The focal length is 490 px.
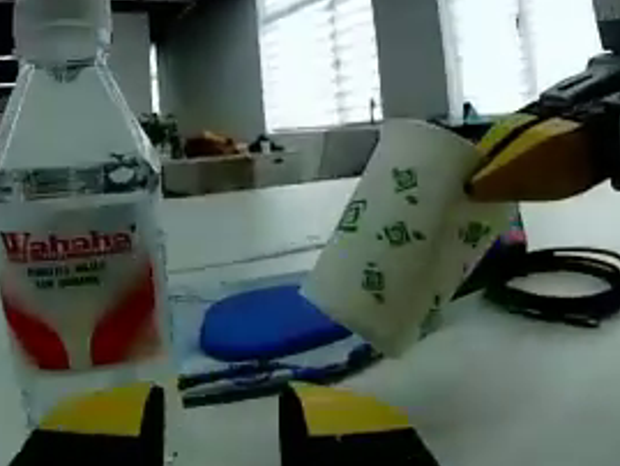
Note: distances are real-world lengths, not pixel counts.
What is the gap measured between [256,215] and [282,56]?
13.368 feet

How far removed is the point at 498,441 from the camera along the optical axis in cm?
18.4

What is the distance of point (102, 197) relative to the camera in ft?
0.400

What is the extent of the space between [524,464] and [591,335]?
13.6 cm

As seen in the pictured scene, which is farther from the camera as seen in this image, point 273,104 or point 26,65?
point 273,104

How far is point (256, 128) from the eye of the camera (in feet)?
16.139

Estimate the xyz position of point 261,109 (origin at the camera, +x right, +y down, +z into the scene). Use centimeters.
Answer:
(-48.3, -124.3, 482.5)

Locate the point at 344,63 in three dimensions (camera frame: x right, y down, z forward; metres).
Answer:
(0.298, -1.335, 3.737)

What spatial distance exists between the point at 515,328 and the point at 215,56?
5719 mm

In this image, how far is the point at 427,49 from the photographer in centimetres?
297.9

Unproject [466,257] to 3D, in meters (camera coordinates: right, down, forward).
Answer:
(0.067, 0.012, 0.203)

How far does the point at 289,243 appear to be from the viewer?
57.9cm

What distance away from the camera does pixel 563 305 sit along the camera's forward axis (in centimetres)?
29.8

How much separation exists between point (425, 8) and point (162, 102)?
3642 mm

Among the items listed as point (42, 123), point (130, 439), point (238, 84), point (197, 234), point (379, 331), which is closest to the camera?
point (130, 439)

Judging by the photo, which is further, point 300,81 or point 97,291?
point 300,81

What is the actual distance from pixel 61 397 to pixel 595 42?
2687mm

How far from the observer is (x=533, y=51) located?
7.907 feet

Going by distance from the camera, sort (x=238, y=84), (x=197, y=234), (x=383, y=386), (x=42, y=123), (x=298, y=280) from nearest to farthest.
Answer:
1. (x=42, y=123)
2. (x=383, y=386)
3. (x=298, y=280)
4. (x=197, y=234)
5. (x=238, y=84)

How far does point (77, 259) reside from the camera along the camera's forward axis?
4.74 inches

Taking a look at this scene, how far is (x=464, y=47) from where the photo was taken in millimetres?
2817

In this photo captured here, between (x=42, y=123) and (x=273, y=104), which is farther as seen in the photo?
(x=273, y=104)

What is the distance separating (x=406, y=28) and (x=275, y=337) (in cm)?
322.9
